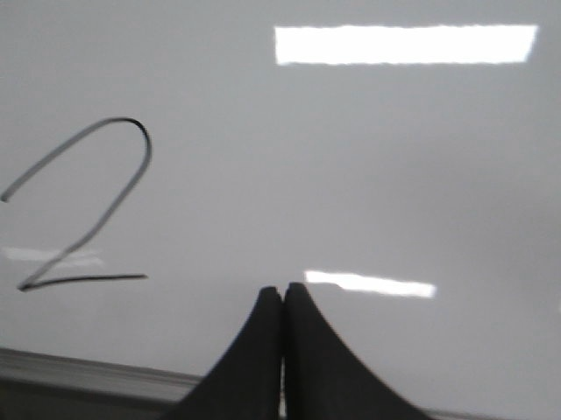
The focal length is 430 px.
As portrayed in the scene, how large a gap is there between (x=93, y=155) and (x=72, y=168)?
1.8cm

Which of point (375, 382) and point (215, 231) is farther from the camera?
point (215, 231)

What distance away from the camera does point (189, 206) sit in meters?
0.311

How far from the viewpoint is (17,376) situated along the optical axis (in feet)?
0.940

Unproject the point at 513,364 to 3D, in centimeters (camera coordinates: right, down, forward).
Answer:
(14.4, 10.3, 27.1)

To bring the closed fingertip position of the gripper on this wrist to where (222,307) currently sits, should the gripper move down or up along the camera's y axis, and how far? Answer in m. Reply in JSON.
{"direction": "down", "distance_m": 0.041}

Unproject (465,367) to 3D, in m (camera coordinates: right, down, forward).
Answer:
(0.115, 0.105, 0.273)

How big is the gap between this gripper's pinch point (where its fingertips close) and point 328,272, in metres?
0.179

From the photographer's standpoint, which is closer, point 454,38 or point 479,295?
point 479,295

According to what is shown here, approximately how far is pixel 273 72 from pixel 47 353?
0.256 m

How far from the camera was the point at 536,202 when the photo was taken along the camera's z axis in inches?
11.42

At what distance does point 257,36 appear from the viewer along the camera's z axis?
335mm

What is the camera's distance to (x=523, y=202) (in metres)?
0.291

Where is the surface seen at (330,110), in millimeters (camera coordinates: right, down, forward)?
(34, -67, 317)

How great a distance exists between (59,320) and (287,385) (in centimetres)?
25.9

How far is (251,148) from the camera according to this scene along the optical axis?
316 mm

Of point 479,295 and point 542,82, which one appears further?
point 542,82

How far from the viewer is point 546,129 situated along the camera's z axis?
29.9 centimetres

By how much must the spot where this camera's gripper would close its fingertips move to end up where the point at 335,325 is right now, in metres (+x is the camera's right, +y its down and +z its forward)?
(0.033, 0.051, 0.168)

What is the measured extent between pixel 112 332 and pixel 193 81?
0.191m

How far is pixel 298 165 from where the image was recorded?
310mm

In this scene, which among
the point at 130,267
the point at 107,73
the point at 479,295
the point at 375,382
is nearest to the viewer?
the point at 375,382

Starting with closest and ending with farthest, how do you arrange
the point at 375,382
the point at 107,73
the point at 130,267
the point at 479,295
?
the point at 375,382
the point at 479,295
the point at 130,267
the point at 107,73

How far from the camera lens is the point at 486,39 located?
31.8 cm

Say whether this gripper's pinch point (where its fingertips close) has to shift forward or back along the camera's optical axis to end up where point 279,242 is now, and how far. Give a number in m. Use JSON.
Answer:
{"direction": "forward", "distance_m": 0.183}

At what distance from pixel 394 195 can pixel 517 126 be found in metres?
0.098

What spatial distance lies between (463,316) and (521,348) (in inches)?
1.53
